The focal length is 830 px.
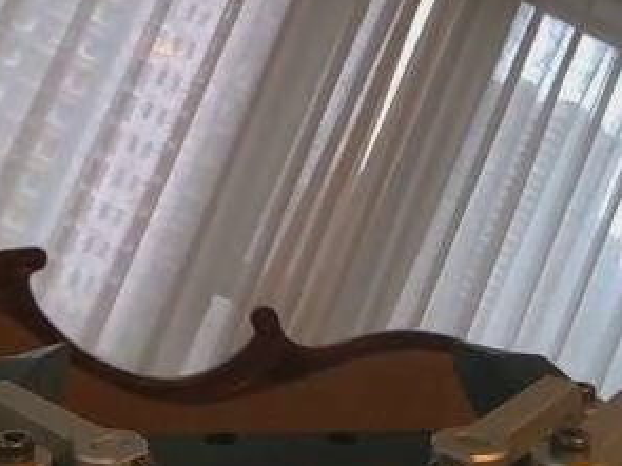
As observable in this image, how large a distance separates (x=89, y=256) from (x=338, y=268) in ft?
2.558

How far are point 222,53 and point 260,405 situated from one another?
110.8cm

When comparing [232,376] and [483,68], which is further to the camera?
[483,68]

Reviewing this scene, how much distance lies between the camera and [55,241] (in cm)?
240.8

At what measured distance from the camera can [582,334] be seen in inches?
115.13

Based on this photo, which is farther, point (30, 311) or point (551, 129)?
point (551, 129)

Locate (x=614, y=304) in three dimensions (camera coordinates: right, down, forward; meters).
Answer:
(1.013, 0.235, 2.948)

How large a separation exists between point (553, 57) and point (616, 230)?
62.4 cm

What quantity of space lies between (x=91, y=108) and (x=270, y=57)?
576 mm

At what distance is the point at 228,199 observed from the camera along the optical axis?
8.373 ft

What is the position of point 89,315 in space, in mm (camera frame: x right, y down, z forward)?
(-668, 246, 2464)

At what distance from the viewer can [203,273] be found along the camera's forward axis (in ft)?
8.358

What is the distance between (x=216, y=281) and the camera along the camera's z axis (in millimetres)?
2561

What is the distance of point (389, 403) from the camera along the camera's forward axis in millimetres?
2007

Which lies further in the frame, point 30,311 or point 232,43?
point 232,43

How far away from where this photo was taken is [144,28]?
8.009ft

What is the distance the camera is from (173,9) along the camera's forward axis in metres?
2.461

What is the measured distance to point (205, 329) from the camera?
100.91 inches

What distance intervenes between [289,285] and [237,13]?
2.829ft

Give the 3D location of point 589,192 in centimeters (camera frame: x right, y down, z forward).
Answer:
(92.5, -14.1, 290.2)

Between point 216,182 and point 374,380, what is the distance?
2.755 ft
